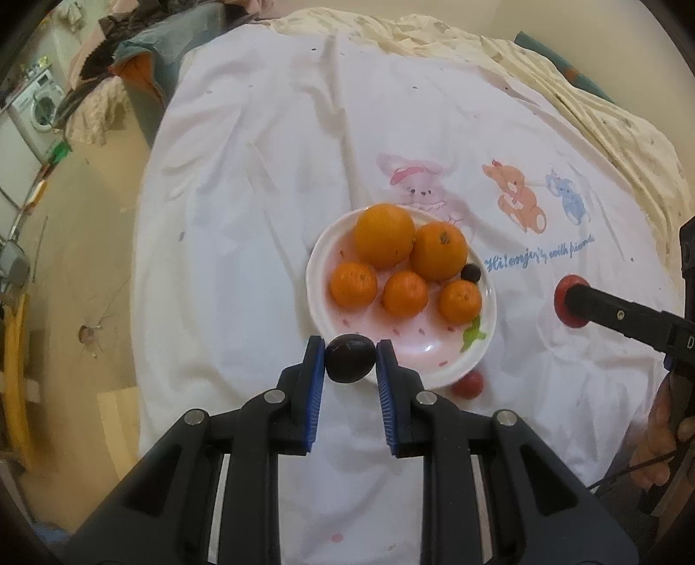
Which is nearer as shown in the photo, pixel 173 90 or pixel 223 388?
pixel 223 388

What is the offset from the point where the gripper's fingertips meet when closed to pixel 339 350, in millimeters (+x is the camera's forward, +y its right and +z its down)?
(-12, -4, -3)

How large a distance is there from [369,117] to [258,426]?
430 millimetres

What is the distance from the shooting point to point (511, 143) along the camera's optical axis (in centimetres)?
39.9

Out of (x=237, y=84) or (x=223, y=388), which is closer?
(x=223, y=388)

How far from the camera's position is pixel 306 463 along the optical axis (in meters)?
0.176

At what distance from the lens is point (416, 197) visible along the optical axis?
317 millimetres

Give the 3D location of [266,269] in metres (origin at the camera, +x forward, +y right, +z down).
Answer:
(0.243, -0.078, -0.009)

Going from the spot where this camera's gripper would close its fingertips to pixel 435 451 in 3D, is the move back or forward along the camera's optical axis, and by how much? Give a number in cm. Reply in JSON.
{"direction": "back", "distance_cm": 7.5}

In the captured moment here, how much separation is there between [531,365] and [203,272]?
35.5 centimetres

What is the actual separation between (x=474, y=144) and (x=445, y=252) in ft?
0.877

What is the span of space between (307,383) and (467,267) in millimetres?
232

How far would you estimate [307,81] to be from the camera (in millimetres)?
384

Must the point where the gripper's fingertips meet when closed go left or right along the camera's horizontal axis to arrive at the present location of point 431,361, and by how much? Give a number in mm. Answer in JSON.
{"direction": "right", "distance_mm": 79}

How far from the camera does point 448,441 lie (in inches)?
2.30

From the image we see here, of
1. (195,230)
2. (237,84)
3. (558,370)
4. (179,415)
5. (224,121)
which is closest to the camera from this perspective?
(179,415)

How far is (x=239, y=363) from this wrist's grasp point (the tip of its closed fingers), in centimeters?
11.1

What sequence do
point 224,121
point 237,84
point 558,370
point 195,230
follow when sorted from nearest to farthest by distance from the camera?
point 195,230 < point 558,370 < point 224,121 < point 237,84

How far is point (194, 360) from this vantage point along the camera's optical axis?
7.31 inches

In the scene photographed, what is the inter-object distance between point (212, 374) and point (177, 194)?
20.3 cm

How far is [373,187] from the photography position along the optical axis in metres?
0.313

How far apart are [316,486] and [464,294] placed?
0.220 meters

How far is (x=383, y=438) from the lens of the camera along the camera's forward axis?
202mm

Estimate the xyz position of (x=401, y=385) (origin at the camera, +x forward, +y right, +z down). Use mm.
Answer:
(87, 18, 37)

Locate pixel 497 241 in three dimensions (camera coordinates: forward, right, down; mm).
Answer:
(305, 191, -48)

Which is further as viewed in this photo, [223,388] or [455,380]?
[455,380]

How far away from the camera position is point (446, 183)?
13.09 inches
